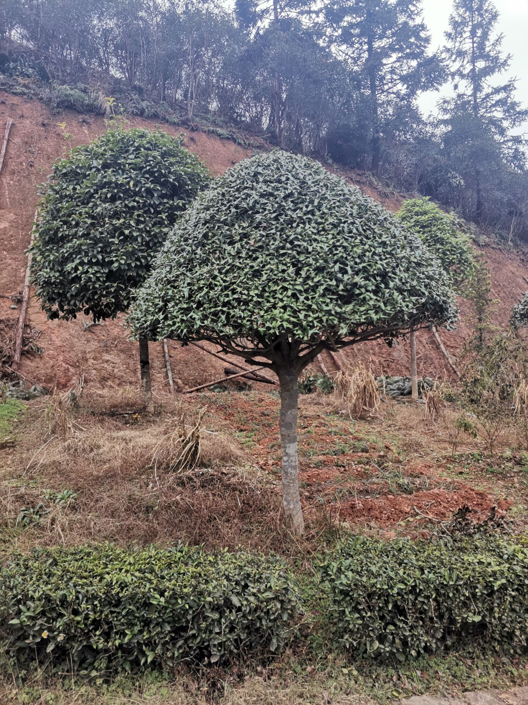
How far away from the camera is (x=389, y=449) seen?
687 cm

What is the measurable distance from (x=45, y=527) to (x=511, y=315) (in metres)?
14.8

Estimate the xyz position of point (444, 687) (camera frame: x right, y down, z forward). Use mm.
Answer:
(1099, 2043, 2781)

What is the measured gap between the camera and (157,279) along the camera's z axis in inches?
169

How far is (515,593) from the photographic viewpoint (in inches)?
120

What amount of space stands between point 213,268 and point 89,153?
17.6 feet

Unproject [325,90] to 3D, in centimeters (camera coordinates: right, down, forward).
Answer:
(296, -1251, 2178)

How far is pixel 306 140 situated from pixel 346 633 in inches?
941

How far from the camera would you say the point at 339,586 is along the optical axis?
302 centimetres

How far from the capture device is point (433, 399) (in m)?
8.24

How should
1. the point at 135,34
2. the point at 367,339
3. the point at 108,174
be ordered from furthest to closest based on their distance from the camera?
the point at 135,34, the point at 108,174, the point at 367,339

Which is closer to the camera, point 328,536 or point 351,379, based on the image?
point 328,536

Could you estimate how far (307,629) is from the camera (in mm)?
3193

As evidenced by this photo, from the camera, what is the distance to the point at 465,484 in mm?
5570

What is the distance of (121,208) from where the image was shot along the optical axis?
287 inches

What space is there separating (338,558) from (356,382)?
5918 mm

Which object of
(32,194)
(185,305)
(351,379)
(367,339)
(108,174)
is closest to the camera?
(185,305)

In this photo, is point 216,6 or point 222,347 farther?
point 216,6

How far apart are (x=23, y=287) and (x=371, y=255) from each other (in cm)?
1076

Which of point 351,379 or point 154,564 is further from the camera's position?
point 351,379

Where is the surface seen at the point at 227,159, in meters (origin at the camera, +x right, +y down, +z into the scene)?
(-1.56, -8.24, 19.47)

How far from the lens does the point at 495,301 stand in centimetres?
1362

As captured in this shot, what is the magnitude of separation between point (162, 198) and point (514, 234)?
25.3 meters
